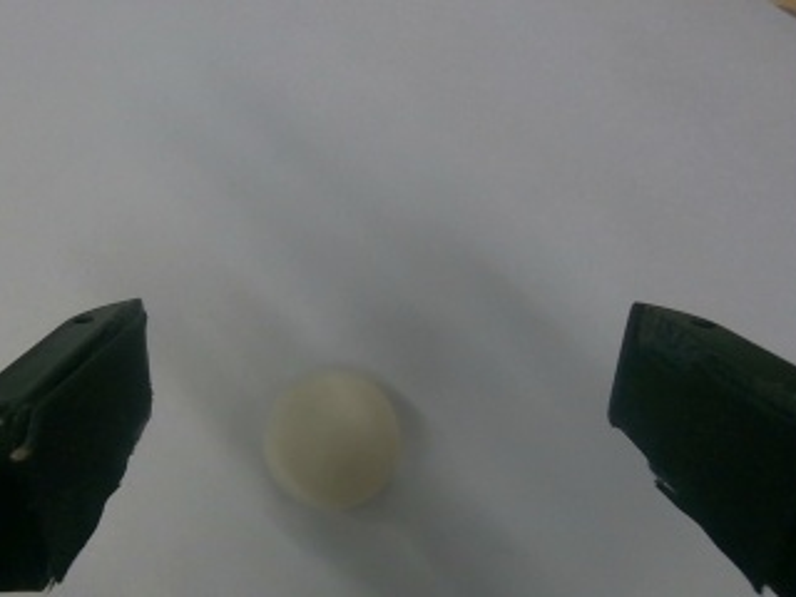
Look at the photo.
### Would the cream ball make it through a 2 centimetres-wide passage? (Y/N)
N

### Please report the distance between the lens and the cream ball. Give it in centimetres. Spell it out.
eighteen centimetres

